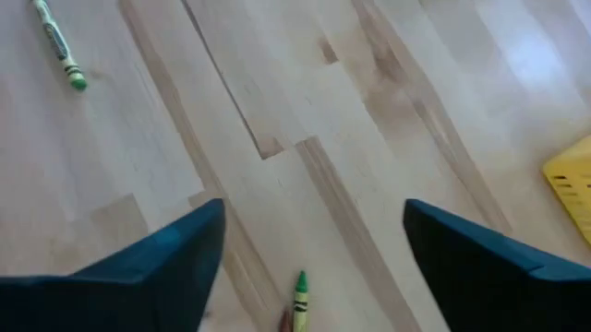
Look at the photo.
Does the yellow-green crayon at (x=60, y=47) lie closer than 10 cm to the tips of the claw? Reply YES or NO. NO
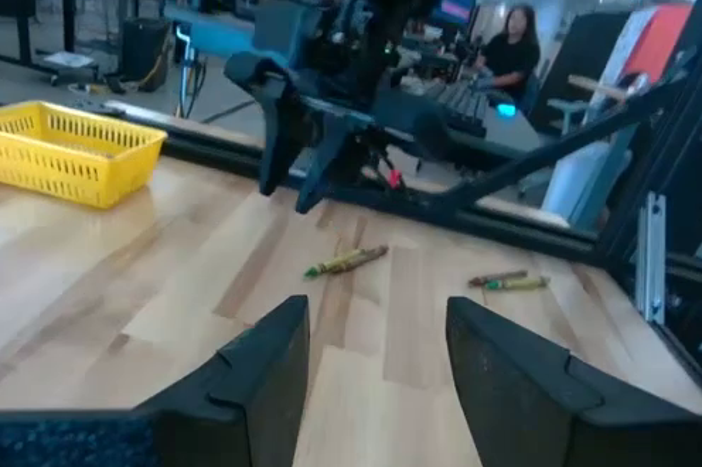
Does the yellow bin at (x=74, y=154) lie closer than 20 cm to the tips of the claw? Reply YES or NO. NO
